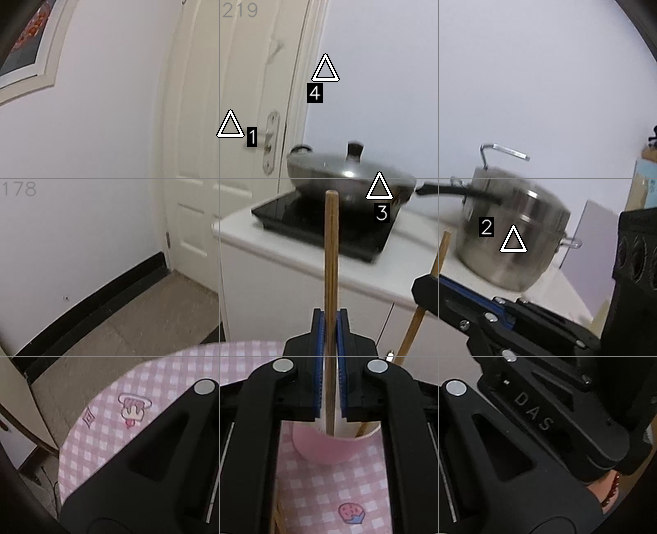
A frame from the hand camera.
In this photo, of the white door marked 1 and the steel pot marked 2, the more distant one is the white door.
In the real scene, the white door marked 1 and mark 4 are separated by 46.9 centimetres, point to point.
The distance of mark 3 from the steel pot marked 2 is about 30.7 centimetres.
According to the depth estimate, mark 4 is 70.8 centimetres from the camera.
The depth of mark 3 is 47.3 centimetres.
